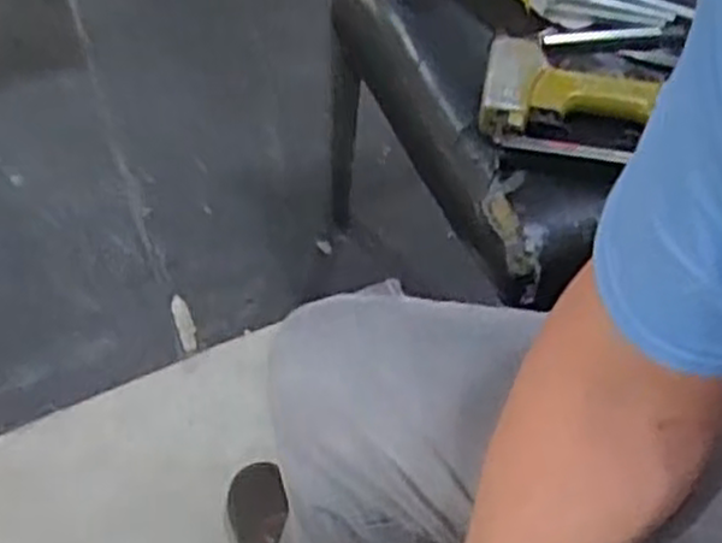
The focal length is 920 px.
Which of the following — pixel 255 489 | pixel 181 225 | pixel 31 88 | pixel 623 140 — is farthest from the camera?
pixel 31 88

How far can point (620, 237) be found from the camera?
0.376m

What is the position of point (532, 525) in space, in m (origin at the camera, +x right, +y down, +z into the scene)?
(0.083, 0.123, 0.446)

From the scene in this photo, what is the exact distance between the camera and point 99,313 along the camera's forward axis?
1268mm

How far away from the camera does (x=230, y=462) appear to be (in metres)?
1.098

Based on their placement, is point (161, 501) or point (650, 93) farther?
point (161, 501)

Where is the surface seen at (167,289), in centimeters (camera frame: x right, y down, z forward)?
(-26.3, 2.4, 127.6)

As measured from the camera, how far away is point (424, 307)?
60.1 cm

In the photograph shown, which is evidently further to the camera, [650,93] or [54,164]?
[54,164]

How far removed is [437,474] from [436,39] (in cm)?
45.3

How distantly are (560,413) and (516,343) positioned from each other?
0.477ft

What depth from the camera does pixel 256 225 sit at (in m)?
1.310

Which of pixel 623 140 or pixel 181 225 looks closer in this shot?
pixel 623 140

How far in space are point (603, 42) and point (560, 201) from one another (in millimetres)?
195

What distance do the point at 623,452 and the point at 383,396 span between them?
0.174 m

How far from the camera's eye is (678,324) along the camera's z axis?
35.6 centimetres

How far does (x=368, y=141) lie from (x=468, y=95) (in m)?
0.505

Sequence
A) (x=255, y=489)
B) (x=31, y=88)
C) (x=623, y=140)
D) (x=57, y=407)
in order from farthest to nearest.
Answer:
(x=31, y=88), (x=57, y=407), (x=255, y=489), (x=623, y=140)

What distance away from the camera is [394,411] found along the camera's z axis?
1.828ft

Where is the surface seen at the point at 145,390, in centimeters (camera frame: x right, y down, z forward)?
(-26.5, 14.7, 115.8)

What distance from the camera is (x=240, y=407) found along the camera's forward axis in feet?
3.711

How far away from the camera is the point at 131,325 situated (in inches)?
49.44

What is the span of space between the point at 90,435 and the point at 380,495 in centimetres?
64.7
